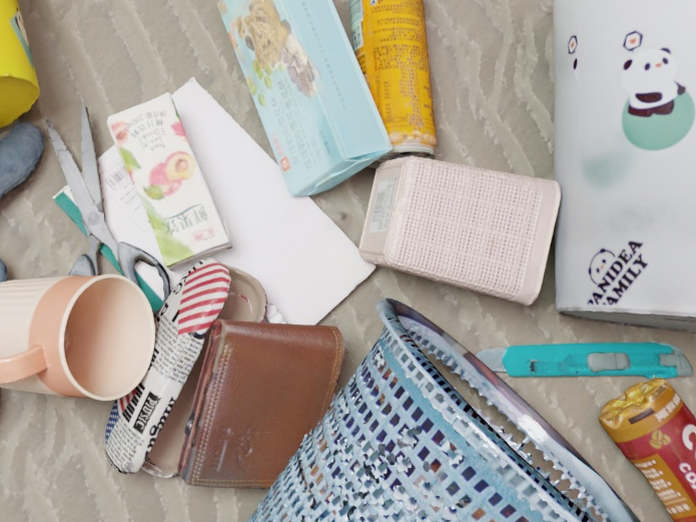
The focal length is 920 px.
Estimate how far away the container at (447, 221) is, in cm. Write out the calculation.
Edges: (368, 202), (551, 243)
Real size across the view ≈ 13.6 cm
Size in pixels = √((551 − 368)² + (243 − 202)²) = 188 px
Distance from the camera = focal length × real size / size in pixels = 920 × 13.6 / 188 = 66.6 cm
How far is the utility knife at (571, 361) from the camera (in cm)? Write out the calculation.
Edges: (481, 359), (688, 361)
Real size across the view ≈ 15.8 cm
Size in pixels = √((688 − 481)² + (361 − 359)²) = 207 px
Distance from the camera = focal length × real size / size in pixels = 920 × 15.8 / 207 = 70.2 cm
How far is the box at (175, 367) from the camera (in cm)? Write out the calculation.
Edges: (250, 276), (106, 455)
Real size across the view ≈ 16.1 cm
Size in pixels = √((250 − 106)² + (455 − 276)²) = 230 px
Distance from the camera = focal length × real size / size in pixels = 920 × 16.1 / 230 = 64.4 cm
